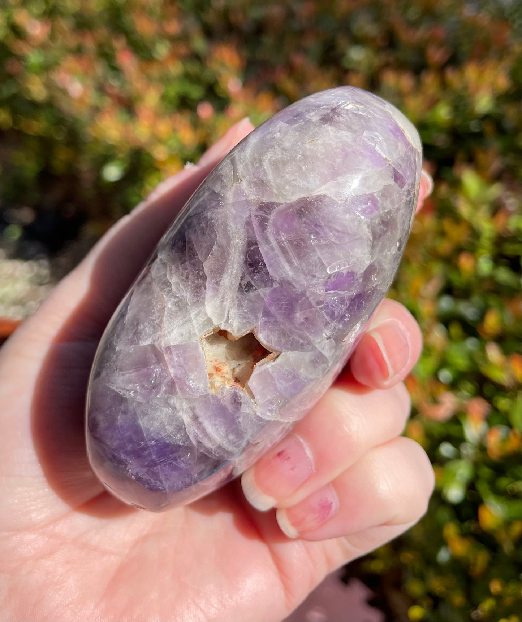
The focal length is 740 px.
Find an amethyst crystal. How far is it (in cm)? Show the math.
Location: (252, 298)
Opposite edges: (115, 494), (386, 102)
Size in pixels = √((386 − 115)² + (494 − 102)²) = 477 px
True size ≈ 9.2 cm
Depth = focal length × true size / size in pixels = 740 × 9.2 / 477 = 14.3 cm
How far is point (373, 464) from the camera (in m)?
0.178
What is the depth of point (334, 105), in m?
0.145
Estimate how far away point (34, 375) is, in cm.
17.7
